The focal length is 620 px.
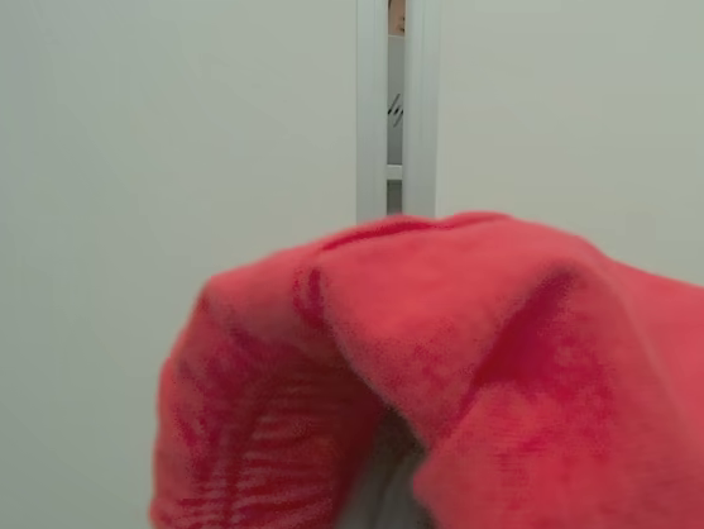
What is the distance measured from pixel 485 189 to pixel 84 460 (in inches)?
19.78

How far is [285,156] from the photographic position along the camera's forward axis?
660 millimetres

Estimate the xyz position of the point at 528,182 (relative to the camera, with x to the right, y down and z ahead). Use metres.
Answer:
(0.206, -0.095, 0.700)

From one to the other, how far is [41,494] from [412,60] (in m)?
0.58

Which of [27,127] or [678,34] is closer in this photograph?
[27,127]

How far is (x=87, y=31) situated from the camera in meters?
0.62

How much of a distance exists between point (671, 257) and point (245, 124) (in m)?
0.53

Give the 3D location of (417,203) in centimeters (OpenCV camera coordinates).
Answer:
(7.3, -6.7, 67.2)

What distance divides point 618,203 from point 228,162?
1.484ft

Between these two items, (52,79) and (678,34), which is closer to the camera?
(52,79)

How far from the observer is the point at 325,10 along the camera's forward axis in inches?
25.59

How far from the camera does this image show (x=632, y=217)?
0.72m

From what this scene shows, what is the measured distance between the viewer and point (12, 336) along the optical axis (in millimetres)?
641

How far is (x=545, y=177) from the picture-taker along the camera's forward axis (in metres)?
0.70

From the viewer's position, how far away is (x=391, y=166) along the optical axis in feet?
2.25

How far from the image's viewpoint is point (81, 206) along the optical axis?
638 millimetres
